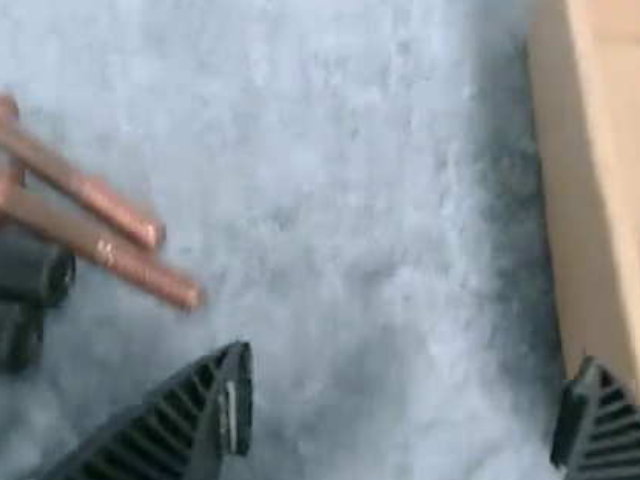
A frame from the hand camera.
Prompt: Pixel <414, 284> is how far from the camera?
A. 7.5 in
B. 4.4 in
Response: A

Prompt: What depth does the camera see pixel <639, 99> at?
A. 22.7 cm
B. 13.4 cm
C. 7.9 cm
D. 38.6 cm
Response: A

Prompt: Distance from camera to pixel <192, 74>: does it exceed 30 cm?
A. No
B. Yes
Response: A

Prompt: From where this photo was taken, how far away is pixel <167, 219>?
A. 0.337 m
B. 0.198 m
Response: B

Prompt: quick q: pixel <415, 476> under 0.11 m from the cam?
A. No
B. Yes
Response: A

